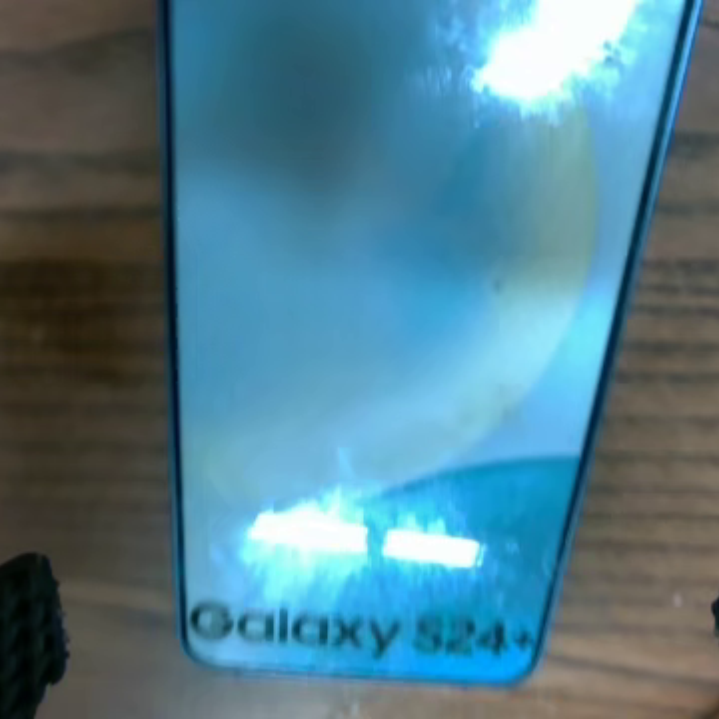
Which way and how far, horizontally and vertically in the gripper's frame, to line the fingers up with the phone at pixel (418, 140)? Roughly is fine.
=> Shift 0.01 meters to the right and 0.06 meters up.
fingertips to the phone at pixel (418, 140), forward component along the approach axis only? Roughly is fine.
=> The phone at pixel (418, 140) is 0.03 meters ahead.
